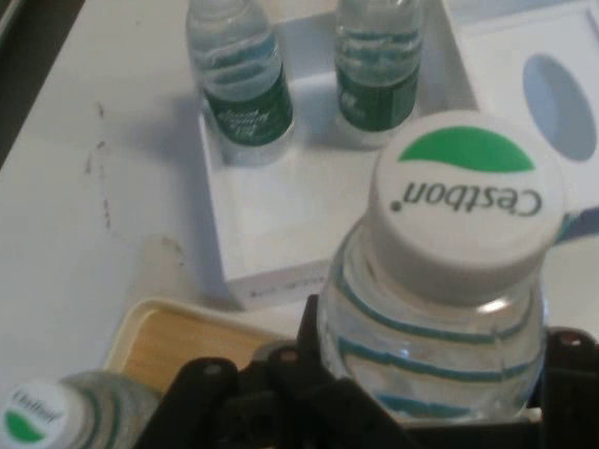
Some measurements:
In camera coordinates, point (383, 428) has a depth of 3.9 inches.
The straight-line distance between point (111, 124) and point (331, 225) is 8.4 inches.
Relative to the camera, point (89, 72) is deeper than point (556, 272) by 4.3 inches.
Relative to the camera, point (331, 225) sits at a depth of 19.2 inches.
